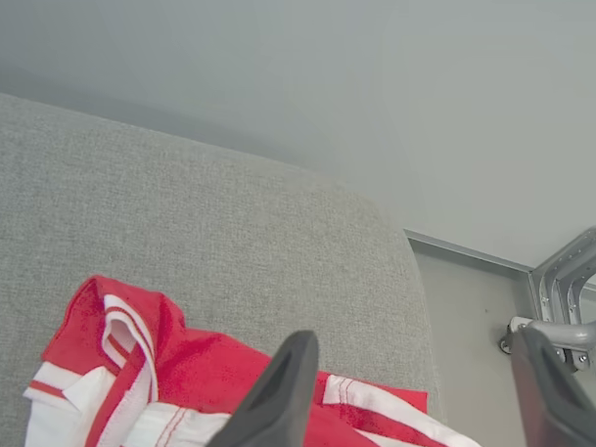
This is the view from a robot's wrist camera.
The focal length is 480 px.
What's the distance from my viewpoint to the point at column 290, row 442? The z-distance from the camera to the point at column 290, row 442 is 0.081 meters.
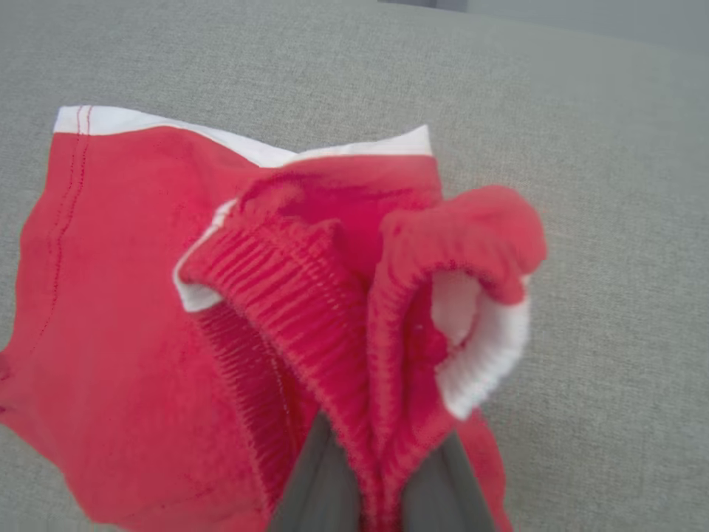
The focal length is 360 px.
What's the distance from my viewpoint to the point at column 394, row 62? The z-distance from the camera to the point at column 394, row 62 is 0.206 meters.
